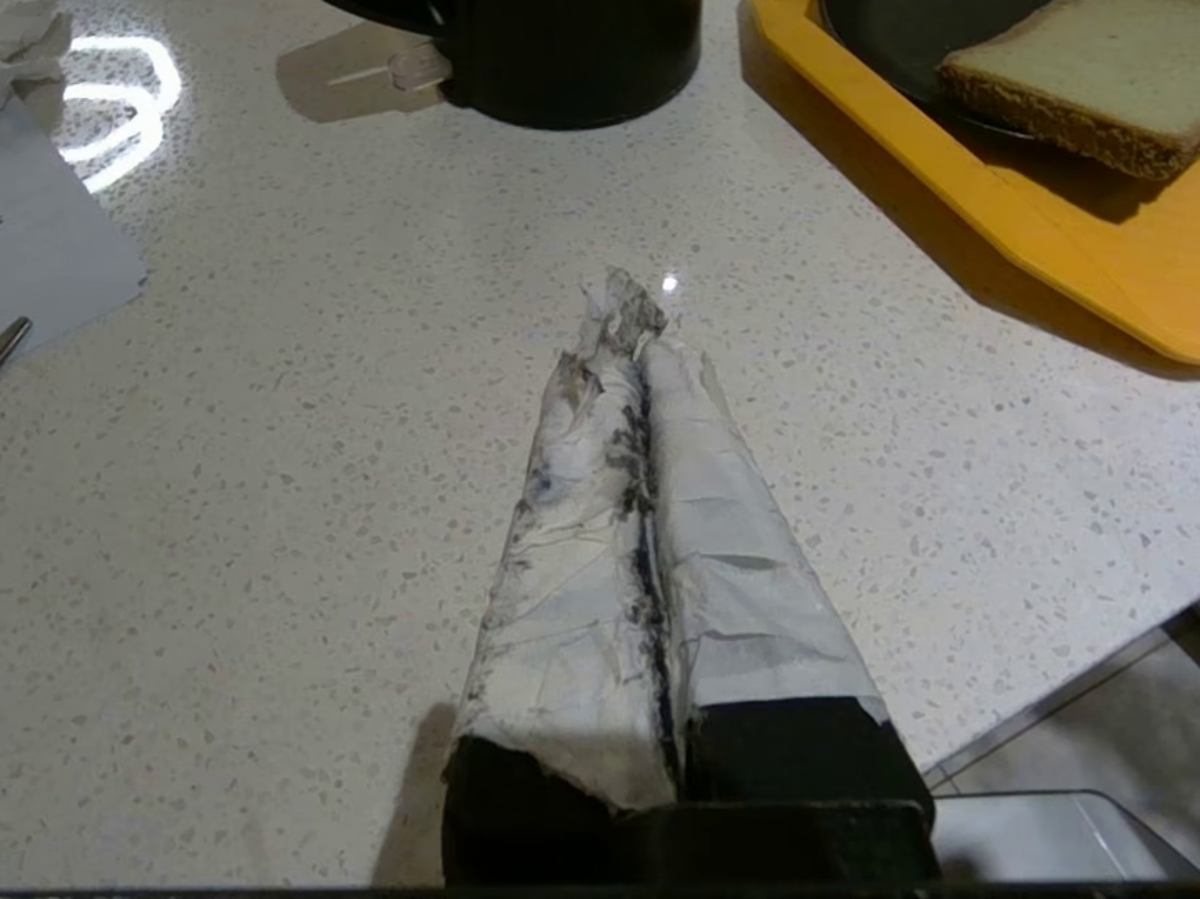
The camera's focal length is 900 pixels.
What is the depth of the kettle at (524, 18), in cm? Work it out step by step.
Real size: about 16.1 cm
Endpoints: (362, 18), (701, 18)
Size in pixels = 701 - 362 = 339 px
Depth = focal length * real size / size in pixels = 900 * 16.1 / 339 = 42.7 cm
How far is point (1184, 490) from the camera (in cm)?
31.0
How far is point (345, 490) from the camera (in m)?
0.334
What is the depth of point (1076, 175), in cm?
40.6
